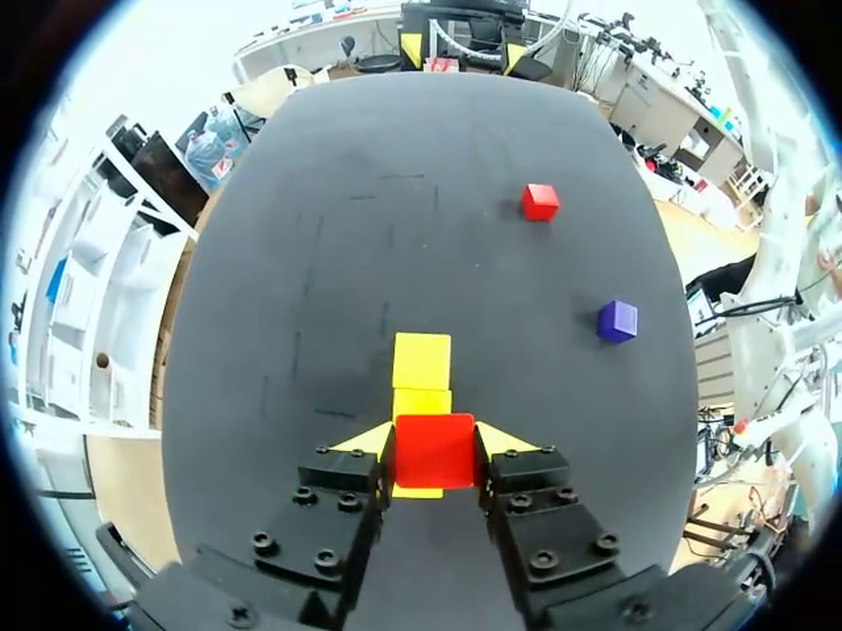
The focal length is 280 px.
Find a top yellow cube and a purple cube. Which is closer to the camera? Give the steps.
Top yellow cube: pixel (422, 354), depth ≈ 15.0 cm
Purple cube: pixel (619, 316), depth ≈ 21.7 cm
Depths: 15.0 < 21.7
Closer: top yellow cube
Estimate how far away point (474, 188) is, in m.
0.296
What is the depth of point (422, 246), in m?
0.272
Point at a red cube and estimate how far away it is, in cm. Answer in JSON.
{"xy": [542, 204], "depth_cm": 25.6}
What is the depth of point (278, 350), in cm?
24.0
